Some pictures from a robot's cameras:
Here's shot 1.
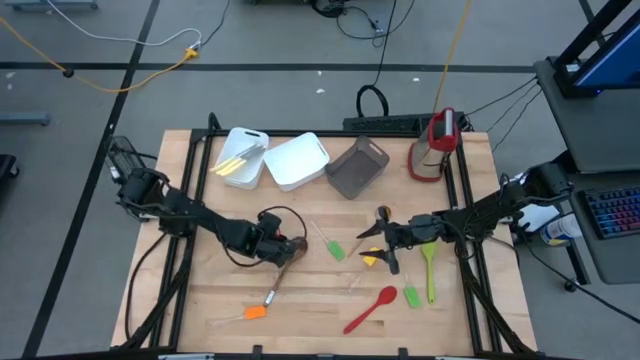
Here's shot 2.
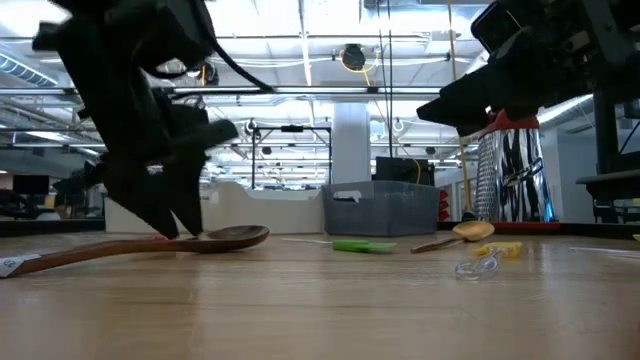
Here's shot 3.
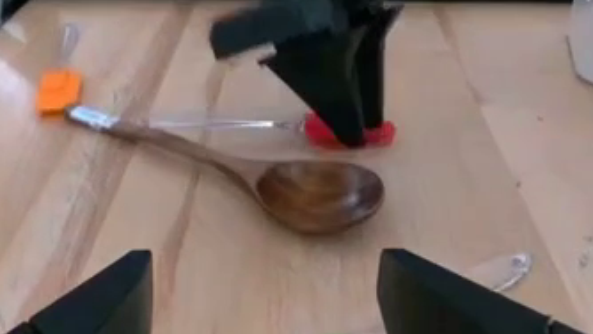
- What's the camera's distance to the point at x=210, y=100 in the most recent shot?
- 0.423 m.
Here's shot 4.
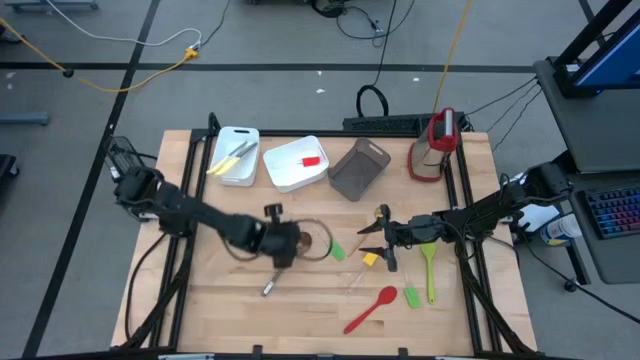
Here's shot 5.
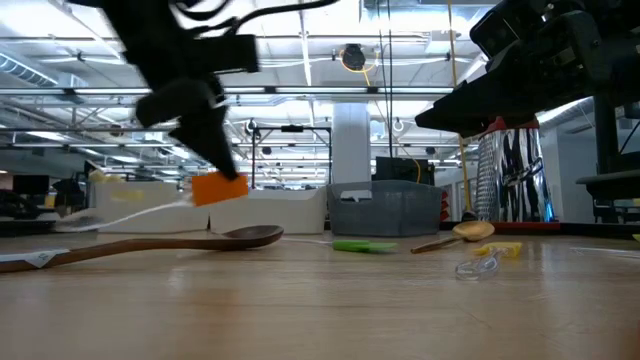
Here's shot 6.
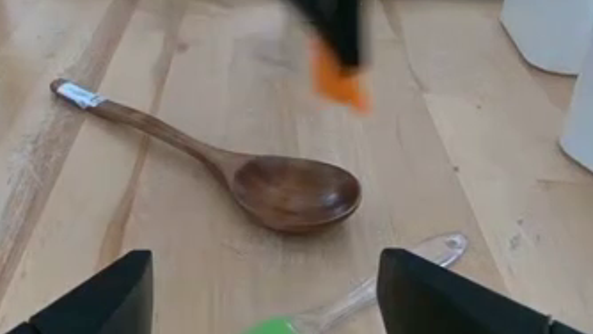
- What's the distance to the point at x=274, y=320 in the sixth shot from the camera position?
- 0.243 m.
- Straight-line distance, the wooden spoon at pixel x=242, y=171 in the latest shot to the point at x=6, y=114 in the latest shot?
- 0.173 m.
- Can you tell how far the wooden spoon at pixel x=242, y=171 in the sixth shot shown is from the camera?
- 0.312 m.
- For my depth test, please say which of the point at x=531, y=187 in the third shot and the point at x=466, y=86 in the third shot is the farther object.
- The point at x=466, y=86 in the third shot.
